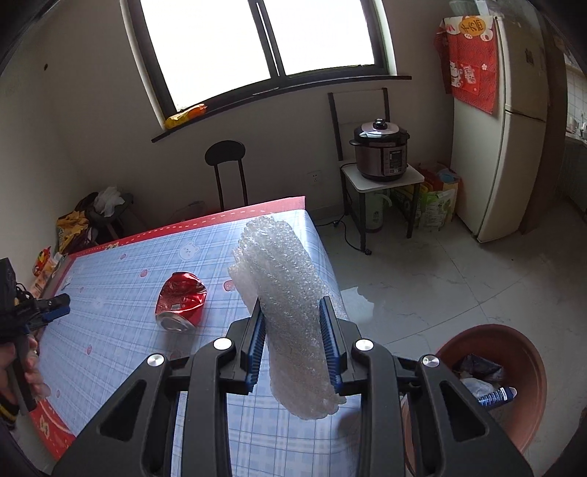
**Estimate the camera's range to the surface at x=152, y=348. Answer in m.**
0.307

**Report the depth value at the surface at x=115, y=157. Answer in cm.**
106.7

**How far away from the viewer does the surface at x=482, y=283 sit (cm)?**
91.4

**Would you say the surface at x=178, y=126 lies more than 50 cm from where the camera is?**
yes

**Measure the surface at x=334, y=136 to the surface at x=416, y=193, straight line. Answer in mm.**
578

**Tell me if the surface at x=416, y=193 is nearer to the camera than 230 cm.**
yes

